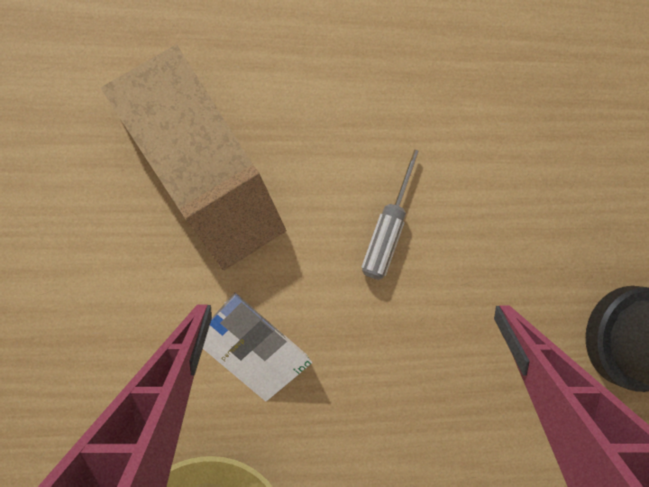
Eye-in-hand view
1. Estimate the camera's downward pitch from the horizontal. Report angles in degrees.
80 deg
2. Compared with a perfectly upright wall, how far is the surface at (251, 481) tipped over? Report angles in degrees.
39 deg
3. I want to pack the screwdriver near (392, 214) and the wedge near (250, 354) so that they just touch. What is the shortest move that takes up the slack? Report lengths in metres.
0.077 m
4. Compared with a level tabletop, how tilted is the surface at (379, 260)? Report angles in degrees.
7 deg
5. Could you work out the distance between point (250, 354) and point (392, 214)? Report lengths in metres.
0.155 m
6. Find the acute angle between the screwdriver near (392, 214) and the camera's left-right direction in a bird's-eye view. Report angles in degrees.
70 deg
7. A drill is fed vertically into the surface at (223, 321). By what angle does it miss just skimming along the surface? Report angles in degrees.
57 deg
